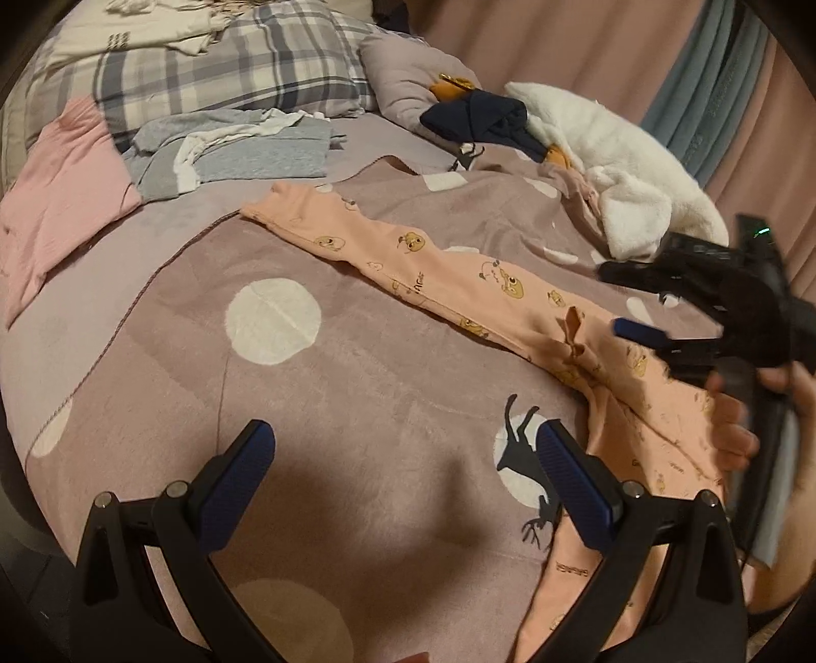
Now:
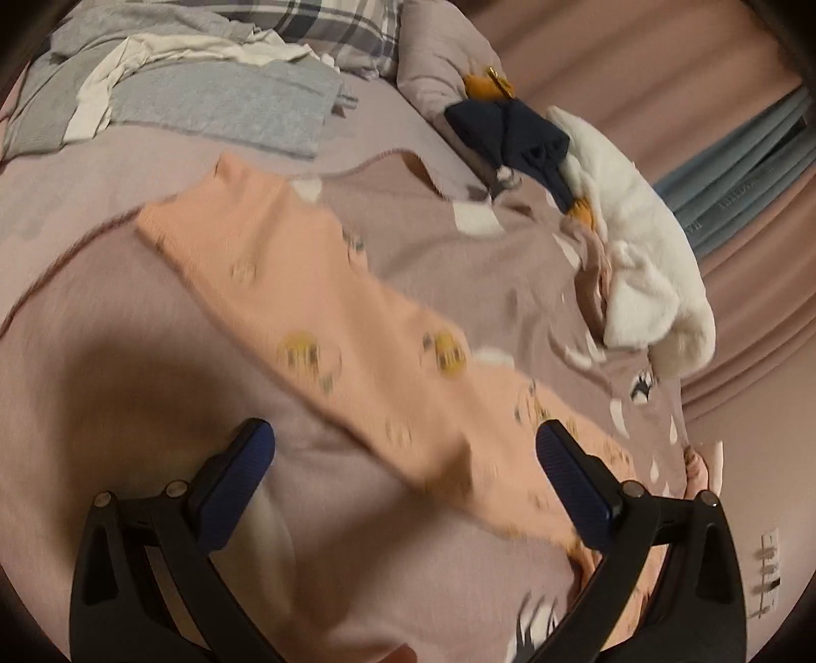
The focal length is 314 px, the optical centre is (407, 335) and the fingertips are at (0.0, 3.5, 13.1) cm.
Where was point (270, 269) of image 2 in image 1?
[308, 217]
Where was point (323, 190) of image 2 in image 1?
[333, 187]
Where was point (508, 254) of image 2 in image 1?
[473, 196]
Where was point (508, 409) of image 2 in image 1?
[473, 271]
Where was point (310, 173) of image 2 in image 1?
[325, 183]
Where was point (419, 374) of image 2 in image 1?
[395, 250]
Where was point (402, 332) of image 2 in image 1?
[385, 237]
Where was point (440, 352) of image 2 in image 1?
[408, 241]
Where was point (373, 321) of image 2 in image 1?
[362, 229]
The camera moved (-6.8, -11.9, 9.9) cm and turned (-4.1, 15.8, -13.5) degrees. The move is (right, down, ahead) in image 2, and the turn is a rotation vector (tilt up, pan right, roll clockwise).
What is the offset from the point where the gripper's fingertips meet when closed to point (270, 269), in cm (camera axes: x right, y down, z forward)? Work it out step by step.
Match in image 1: (308, 217)
Lens distortion: too large to triangulate
Depth by eye ~ 11.5 cm
Right of the camera ~ -5.5 cm
Down from the camera ~ -2.6 cm
Offset = (right, down, depth) - fingertips = (-5.5, -2.6, 11.5) - (0.0, 3.5, 13.1) = (-5.5, -6.1, -1.6) cm
Would closing now pinch that exact spot? no
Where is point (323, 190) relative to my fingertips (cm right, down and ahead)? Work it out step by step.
Match in image 1: (333, 187)
Lens distortion: too large to triangulate
Depth by eye ~ 17.2 cm
Right of the camera ~ -5.1 cm
Down from the camera ~ -8.8 cm
Offset = (right, down, depth) - fingertips = (-5.1, -8.8, 17.2) - (0.0, 3.5, 13.1) = (-5.1, -12.3, 4.1) cm
Would closing now pinch that exact spot? no
